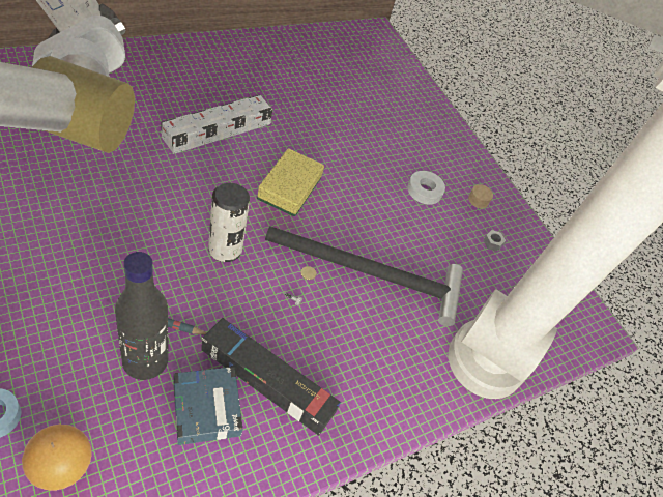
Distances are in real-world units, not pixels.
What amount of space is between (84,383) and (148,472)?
0.489 feet

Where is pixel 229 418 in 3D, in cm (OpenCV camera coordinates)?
(-13.1, 22.0, 81.8)

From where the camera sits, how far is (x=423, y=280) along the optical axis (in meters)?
1.02

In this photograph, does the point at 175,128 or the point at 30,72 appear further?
the point at 175,128

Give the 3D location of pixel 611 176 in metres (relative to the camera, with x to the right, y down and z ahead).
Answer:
(0.268, -0.069, 0.588)

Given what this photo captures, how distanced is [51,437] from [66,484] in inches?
2.21

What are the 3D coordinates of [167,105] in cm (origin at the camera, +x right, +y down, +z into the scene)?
(-30.4, -26.7, 118.2)

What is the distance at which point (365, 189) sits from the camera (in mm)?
1152

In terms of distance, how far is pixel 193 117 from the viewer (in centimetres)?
112.2

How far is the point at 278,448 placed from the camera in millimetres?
835

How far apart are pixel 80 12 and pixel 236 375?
0.53 m

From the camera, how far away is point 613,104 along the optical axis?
104.16 inches

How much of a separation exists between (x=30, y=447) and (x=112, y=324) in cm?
21.2

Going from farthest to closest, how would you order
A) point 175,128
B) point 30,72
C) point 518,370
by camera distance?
point 175,128 → point 518,370 → point 30,72

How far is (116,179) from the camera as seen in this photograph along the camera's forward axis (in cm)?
105.3

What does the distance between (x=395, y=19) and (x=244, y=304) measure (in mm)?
2078

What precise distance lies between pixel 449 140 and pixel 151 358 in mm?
760

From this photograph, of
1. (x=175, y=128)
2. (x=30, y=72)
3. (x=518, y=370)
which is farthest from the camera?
(x=175, y=128)

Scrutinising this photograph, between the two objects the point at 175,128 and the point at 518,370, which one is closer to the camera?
the point at 518,370

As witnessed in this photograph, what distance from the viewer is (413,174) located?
3.855ft

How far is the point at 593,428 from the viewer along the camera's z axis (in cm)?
167.3

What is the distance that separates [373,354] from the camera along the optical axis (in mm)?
948
